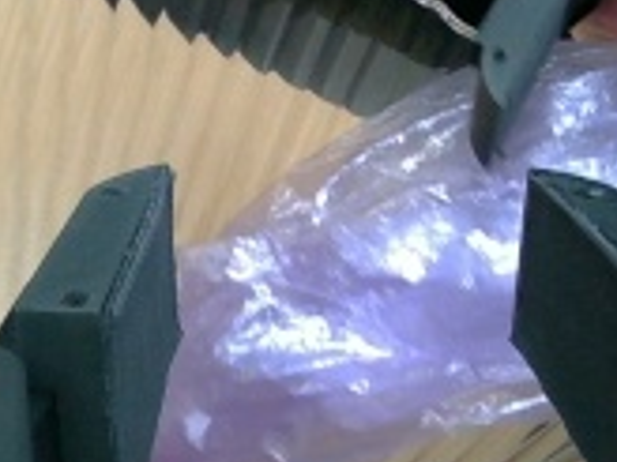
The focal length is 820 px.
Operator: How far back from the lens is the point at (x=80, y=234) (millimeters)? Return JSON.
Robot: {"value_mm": 85}
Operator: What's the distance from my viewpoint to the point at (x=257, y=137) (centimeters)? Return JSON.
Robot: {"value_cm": 24.8}
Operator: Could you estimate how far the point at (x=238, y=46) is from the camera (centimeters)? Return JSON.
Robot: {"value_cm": 24.1}
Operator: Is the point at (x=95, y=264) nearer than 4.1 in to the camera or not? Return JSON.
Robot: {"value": true}
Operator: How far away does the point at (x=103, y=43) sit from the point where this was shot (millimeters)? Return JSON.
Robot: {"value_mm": 237}
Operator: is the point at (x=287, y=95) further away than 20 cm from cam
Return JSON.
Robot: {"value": true}
